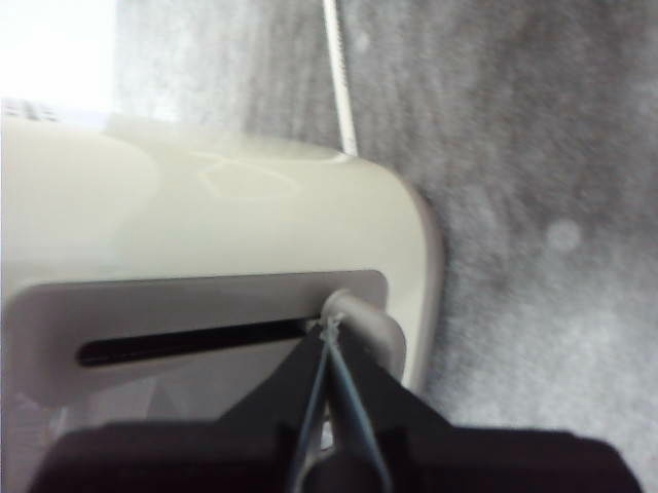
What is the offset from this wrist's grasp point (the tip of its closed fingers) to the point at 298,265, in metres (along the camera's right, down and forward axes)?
(-0.011, -0.020, 0.001)

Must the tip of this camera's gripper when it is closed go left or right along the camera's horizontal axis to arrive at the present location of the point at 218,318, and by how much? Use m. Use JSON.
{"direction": "left", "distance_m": 0.032}

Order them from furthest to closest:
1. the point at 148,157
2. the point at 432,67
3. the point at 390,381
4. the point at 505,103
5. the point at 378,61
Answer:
the point at 378,61 → the point at 432,67 → the point at 505,103 → the point at 148,157 → the point at 390,381

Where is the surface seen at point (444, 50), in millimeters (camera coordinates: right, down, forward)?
(41, -74, 178)

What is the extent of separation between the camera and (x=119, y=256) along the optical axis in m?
0.106

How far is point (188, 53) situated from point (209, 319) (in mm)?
325

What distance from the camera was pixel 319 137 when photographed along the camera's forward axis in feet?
0.803

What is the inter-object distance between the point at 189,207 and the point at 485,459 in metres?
0.093

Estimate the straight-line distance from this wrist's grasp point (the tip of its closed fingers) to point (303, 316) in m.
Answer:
0.014

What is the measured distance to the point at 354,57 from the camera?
219 mm

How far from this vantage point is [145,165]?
12.1 centimetres

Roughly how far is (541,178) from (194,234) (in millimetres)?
108

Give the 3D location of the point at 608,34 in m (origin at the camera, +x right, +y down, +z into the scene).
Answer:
(0.077, -0.060, 0.132)

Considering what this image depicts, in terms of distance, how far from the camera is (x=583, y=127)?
139 millimetres

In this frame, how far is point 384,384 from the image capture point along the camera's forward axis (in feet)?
0.310

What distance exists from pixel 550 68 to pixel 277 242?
0.101 meters

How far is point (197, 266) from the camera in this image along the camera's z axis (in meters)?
0.116

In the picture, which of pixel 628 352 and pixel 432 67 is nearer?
pixel 628 352

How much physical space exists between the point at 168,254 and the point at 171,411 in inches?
1.72

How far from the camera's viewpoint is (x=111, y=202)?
0.111 meters

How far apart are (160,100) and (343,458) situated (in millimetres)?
425

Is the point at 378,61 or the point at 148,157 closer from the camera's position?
the point at 148,157

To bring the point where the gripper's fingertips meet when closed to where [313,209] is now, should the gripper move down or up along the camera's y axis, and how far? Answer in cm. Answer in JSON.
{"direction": "up", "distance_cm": 3.7}

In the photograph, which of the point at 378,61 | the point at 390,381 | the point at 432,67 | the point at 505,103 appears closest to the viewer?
the point at 390,381

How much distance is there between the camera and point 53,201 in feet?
0.343

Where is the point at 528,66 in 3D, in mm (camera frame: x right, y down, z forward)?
(62, -58, 152)

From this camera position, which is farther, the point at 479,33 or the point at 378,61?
the point at 378,61
